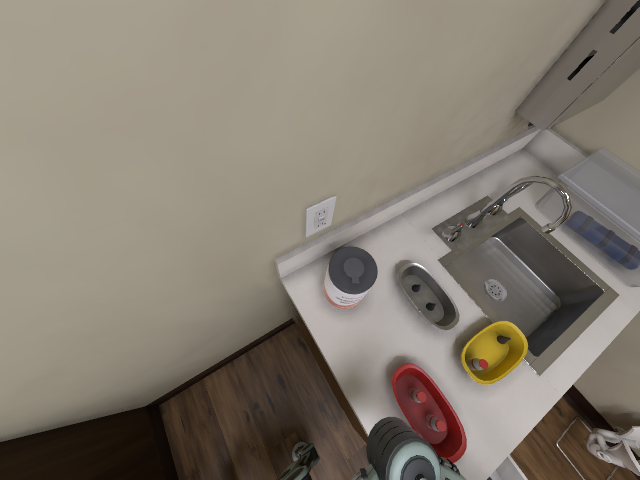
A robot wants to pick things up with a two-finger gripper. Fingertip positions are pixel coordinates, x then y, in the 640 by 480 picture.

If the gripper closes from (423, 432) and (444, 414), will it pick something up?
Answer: Yes

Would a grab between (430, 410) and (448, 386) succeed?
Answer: No

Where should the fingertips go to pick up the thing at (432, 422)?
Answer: [[432, 434], [435, 410]]

